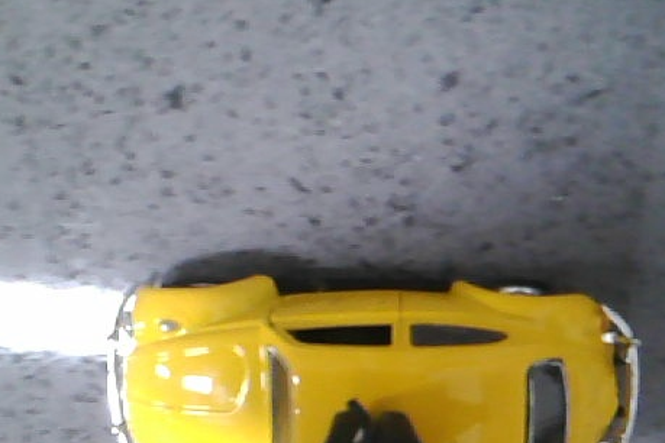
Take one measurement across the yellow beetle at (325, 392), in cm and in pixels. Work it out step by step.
True size ~ 10.7 cm
Edge pixels: (108, 383), (636, 405)
Size in pixels = sqrt((636 - 108)**2 + (405 - 383)**2) = 528 px
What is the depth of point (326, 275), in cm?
16.3
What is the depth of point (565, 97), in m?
0.155
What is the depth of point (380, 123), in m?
0.156
